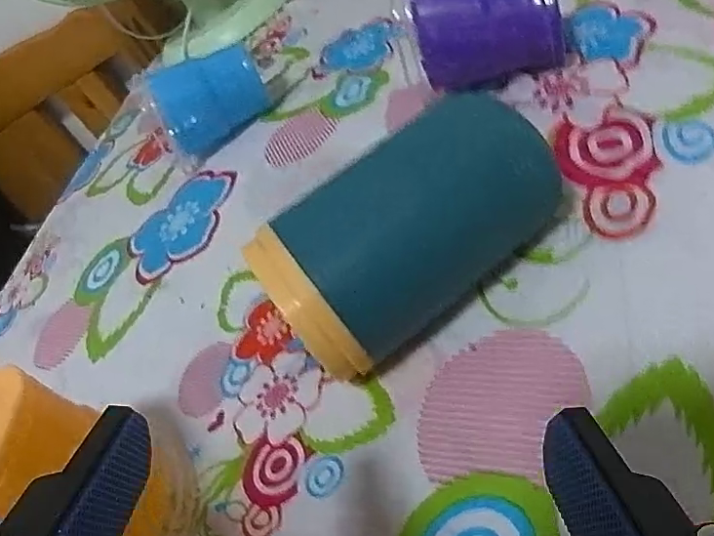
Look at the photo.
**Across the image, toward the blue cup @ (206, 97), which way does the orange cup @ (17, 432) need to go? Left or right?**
right

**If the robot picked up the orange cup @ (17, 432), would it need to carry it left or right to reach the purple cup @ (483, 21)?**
right

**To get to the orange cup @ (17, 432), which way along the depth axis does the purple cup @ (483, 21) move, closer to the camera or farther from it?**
closer

